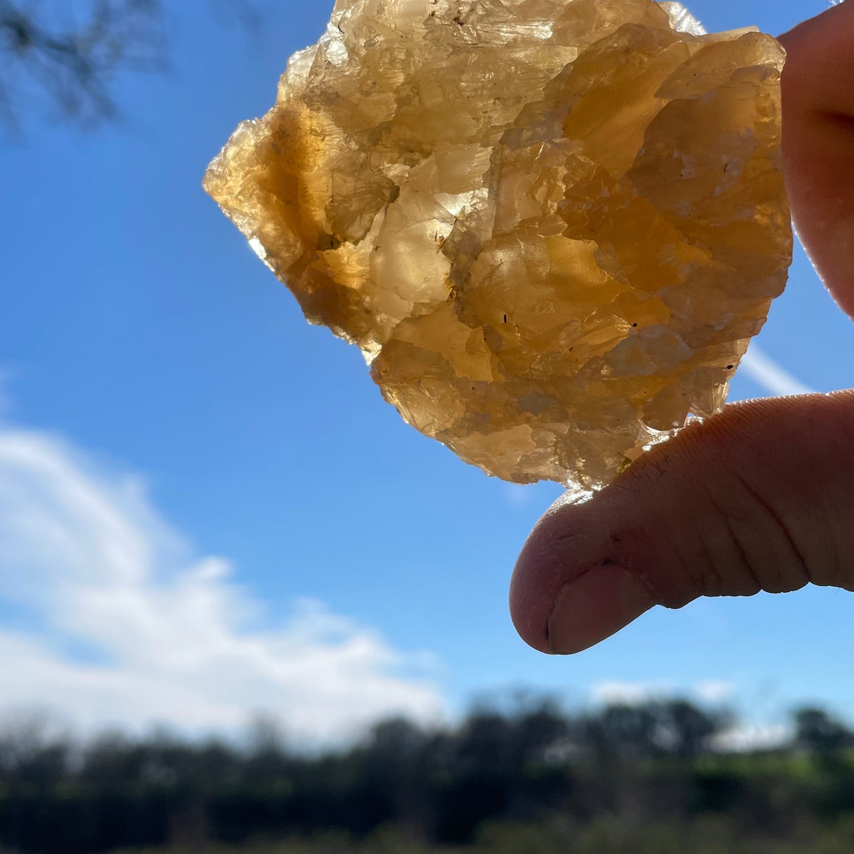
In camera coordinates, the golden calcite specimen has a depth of 0.128 metres.
